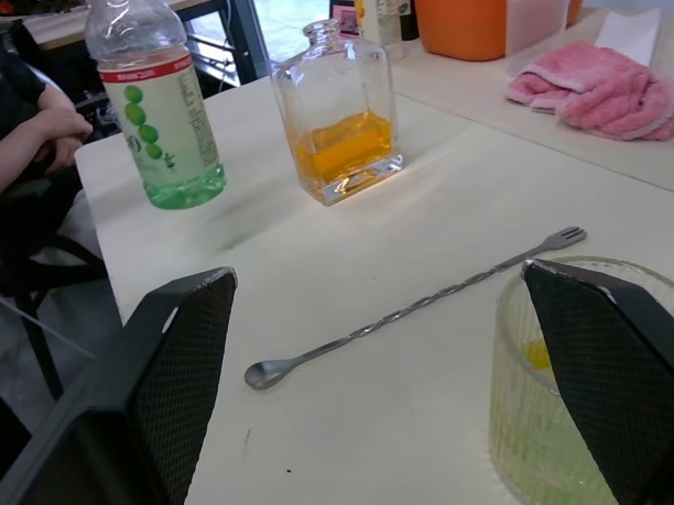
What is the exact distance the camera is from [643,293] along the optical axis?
0.07m

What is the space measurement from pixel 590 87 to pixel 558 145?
0.07m

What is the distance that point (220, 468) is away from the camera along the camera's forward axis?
0.23 metres

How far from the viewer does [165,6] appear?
0.30m

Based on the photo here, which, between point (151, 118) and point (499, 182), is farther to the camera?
point (499, 182)

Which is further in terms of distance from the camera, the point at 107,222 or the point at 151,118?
the point at 107,222

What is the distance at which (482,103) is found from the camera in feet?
1.63

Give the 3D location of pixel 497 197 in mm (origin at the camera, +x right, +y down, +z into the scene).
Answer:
(134, -46, 360)

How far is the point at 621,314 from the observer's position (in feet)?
0.23

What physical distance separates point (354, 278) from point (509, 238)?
0.390 feet

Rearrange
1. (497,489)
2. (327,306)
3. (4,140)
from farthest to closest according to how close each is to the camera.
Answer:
(4,140) → (327,306) → (497,489)

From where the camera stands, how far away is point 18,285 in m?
0.94

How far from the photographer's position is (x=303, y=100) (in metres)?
0.35

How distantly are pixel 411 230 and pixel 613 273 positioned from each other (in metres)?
0.20

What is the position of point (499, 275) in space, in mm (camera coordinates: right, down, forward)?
(110, 16, 291)

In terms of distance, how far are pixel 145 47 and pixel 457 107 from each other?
13.59 inches

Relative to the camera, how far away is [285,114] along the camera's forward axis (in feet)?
1.20

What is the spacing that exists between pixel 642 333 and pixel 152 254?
0.38 meters

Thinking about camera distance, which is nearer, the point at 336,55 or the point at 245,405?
the point at 245,405

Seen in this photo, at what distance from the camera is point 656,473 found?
6.4 centimetres

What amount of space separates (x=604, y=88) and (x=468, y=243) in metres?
0.22

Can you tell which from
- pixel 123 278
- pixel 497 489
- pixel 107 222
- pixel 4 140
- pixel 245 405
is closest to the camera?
pixel 497 489

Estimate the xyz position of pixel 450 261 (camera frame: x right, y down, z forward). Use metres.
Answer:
(0.082, 0.006, 0.310)
